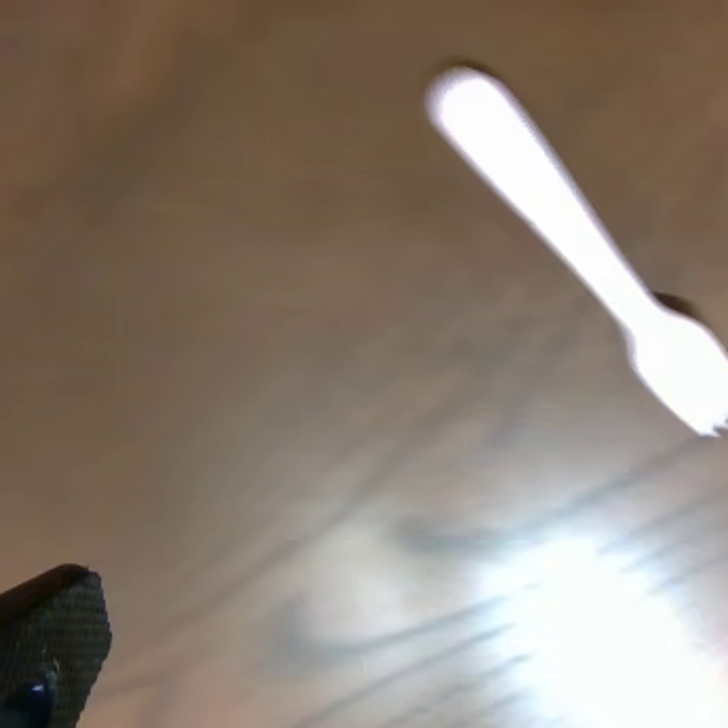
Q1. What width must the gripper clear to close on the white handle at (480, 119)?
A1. 0.020m

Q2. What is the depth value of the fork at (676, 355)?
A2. 0.245m

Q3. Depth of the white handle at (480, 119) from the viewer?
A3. 0.228m

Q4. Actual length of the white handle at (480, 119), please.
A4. 0.108m

